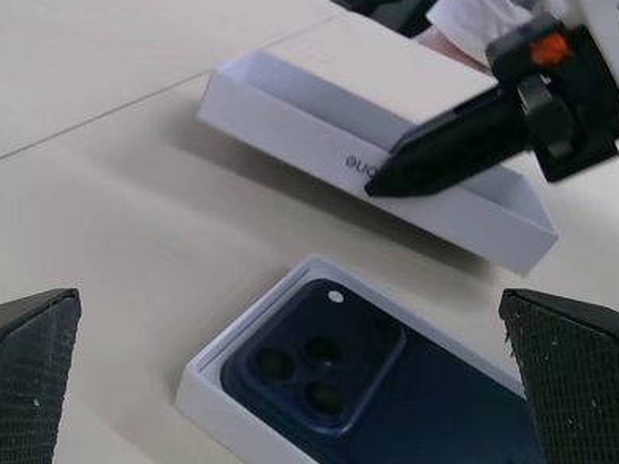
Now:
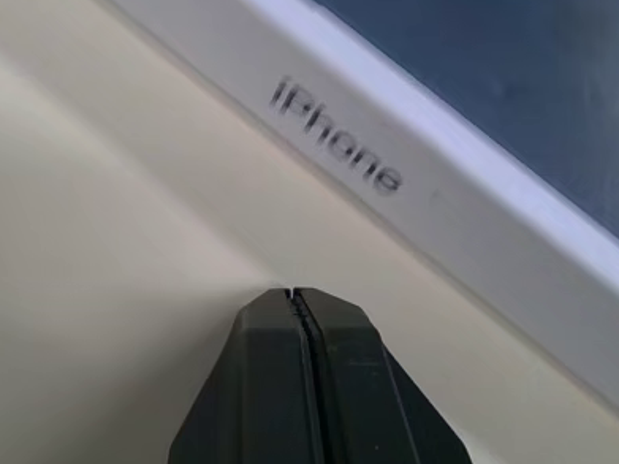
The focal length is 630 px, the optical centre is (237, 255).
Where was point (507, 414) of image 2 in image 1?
out of view
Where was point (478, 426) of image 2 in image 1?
out of view
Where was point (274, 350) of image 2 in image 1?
on the gripper
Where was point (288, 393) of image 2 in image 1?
on the gripper
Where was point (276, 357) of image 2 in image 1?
on the gripper
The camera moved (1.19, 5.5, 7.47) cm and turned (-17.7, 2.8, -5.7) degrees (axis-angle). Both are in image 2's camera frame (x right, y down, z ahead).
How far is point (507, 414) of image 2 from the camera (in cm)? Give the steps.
Match in image 1: out of view, so can't triangulate
Depth ≈ 10.3 cm
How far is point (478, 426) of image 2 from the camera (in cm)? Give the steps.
Match in image 1: out of view, so can't triangulate
Depth ≈ 10.1 cm
